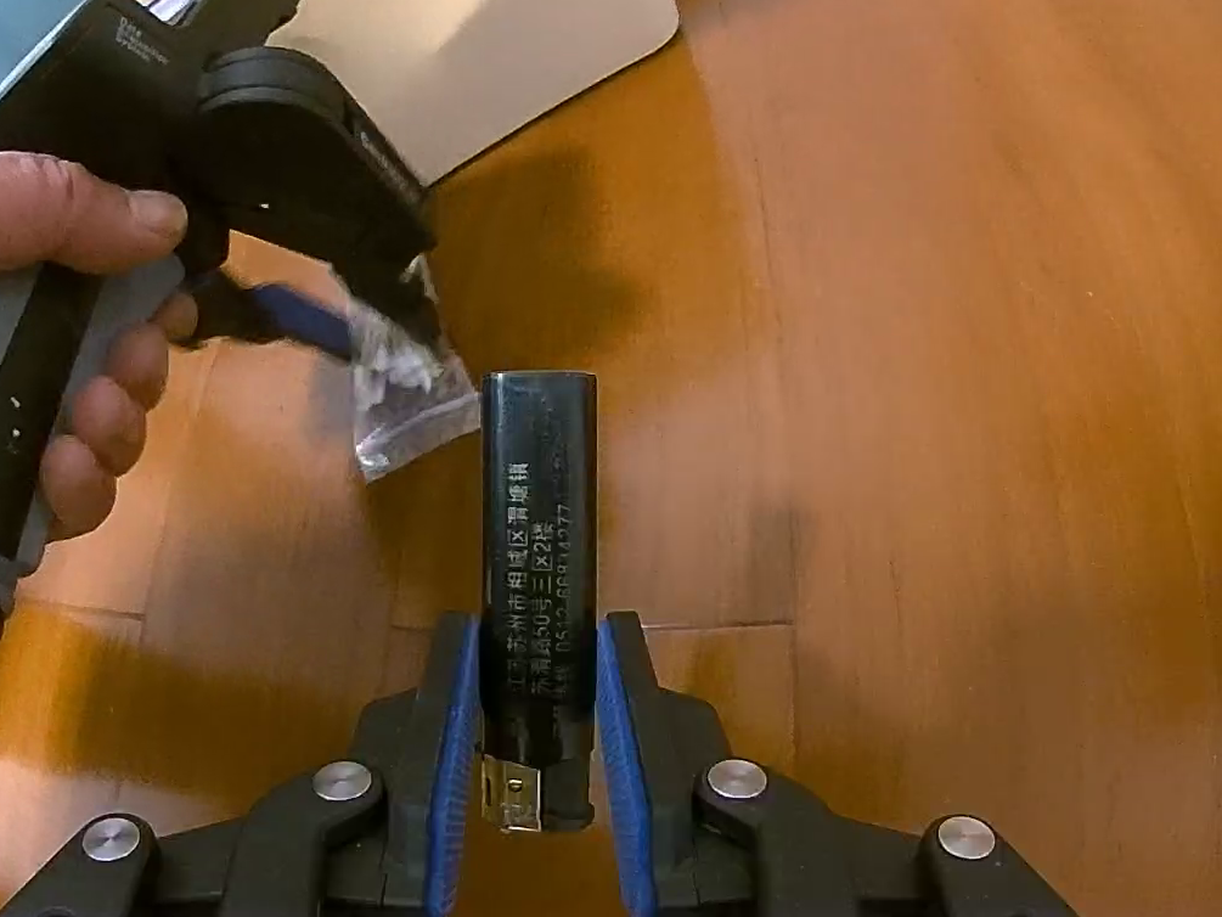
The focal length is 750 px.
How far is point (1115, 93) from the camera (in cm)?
22.5
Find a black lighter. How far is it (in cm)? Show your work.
Position in the image: (538, 539)
Opposite edges: (483, 600), (595, 601)
Size in the image = √((595 − 483)² + (601 − 600)²) = 112 px
Actual size ≈ 1.9 cm
Distance = focal length × actual size / size in the image = 750 × 1.9 / 112 = 12.7 cm
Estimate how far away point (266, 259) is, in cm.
35.3
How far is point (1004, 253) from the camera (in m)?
0.219
